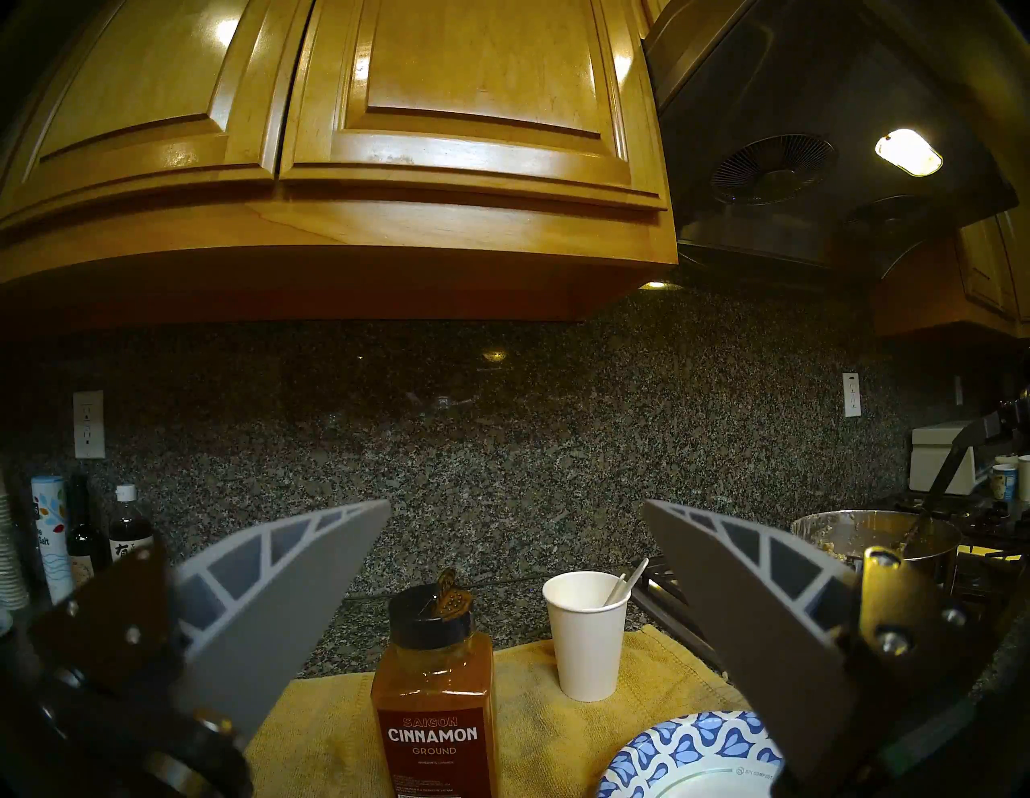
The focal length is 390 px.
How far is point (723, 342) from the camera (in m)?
0.794
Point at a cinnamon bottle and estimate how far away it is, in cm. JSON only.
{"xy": [434, 674], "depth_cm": 22.4}
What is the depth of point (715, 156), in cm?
53.8
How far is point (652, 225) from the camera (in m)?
0.442
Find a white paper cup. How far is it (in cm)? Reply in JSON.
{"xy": [584, 627], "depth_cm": 34.2}
